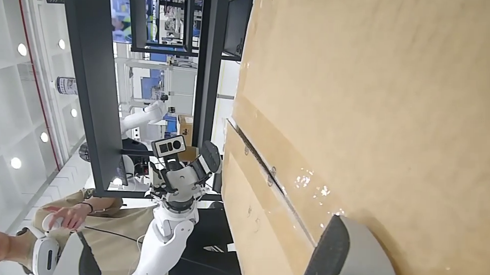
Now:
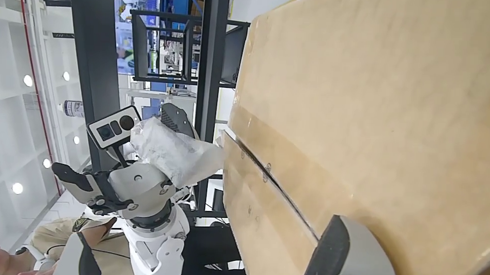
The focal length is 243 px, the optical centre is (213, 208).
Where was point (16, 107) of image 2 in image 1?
[11, 78]
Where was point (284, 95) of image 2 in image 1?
[291, 97]
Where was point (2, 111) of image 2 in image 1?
out of view
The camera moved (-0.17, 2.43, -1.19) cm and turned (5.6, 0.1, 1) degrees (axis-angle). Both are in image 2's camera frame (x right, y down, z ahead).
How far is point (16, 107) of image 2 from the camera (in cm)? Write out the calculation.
Same point in image 1: (11, 78)
Lens distortion: too large to triangulate
Estimated depth ≈ 435.5 cm
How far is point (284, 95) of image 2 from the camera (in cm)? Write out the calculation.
Same point in image 1: (291, 97)
Lens distortion: small
With the camera's turn undone = (291, 97) rotated by (-5.6, -0.1, -1) degrees = (286, 123)
Shift in y = 123 − 95 = 28 px
Pixels from centre = 123 − 208 = -85 px
Depth = (focal length × move down − pixels from centre × move ahead) / shift = (243 × 2.43 − (-85) × (-1.19)) / 28 = (590.49 − 101.15) / 28 = 489.34 / 28 = 17.5 cm
